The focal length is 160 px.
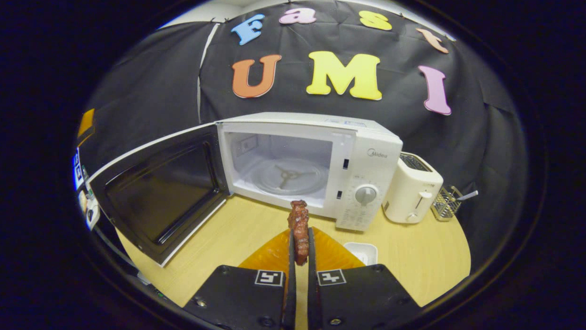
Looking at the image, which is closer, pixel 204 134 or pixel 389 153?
pixel 389 153

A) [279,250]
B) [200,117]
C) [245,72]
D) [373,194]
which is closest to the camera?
[279,250]

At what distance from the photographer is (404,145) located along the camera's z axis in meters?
0.585

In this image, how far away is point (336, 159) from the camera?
0.284 m

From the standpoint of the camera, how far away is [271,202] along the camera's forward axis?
40.9cm

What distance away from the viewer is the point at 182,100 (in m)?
0.725

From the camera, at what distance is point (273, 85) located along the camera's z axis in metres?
0.682

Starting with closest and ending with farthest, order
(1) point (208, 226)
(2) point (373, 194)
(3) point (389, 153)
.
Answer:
(3) point (389, 153) < (2) point (373, 194) < (1) point (208, 226)

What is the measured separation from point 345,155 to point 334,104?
0.498 meters

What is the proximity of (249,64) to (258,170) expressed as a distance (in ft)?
2.264

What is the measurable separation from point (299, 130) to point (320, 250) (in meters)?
0.240

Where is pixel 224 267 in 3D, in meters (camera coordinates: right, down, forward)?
(-0.039, 0.065, 0.060)

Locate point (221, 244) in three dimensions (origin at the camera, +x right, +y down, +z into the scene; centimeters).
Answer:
(-16.6, 20.2, 27.2)

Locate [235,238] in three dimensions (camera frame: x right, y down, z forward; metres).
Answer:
(-0.135, 0.192, 0.295)

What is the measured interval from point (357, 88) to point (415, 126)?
0.347 m

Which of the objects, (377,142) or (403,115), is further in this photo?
(403,115)

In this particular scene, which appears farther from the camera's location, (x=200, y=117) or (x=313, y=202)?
(x=200, y=117)

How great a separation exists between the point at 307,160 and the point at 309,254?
1.665ft

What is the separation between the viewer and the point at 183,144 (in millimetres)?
267

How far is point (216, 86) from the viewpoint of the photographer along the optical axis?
722 millimetres

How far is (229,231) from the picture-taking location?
314 millimetres

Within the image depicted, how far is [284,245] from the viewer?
103 millimetres
